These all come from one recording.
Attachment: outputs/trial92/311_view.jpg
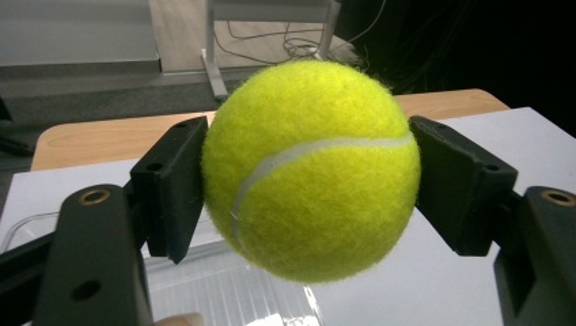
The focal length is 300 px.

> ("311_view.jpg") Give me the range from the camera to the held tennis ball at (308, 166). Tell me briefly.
76mm.
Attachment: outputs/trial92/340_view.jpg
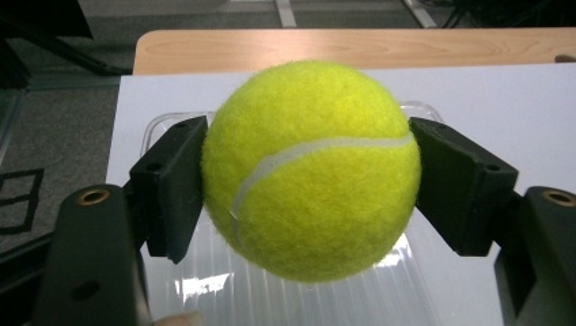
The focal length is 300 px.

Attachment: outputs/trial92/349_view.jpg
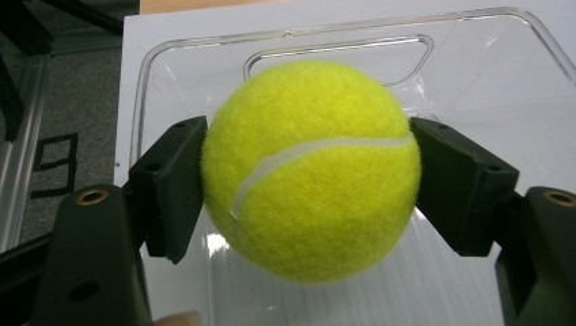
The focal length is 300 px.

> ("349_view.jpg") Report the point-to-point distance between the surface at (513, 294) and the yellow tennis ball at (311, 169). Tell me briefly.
approx 56mm
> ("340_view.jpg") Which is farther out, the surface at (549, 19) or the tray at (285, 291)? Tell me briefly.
That would be the surface at (549, 19).
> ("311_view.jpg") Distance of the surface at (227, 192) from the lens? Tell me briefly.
86mm or so.
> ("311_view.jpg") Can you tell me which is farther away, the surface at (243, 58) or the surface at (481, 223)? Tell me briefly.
The surface at (243, 58), it's more distant.
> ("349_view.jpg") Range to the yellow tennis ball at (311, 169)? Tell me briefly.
75mm from the camera.
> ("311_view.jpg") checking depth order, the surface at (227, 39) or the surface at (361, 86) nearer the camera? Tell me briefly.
The surface at (361, 86).
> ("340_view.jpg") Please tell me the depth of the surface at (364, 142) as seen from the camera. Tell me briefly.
Its depth is about 78mm.
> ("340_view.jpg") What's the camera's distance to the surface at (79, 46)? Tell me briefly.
About 1244mm from the camera.
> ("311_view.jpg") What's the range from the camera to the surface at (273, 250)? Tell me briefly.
Roughly 84mm.
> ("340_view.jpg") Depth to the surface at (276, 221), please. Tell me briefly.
Its depth is about 80mm.
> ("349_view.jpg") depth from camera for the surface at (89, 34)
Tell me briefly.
Around 1112mm.
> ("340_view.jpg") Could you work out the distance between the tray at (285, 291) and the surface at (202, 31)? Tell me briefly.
approx 305mm
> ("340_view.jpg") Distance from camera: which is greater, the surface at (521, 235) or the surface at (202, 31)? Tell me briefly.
The surface at (202, 31) is further away.
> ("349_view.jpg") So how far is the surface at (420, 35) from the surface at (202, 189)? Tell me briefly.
Approximately 113mm.
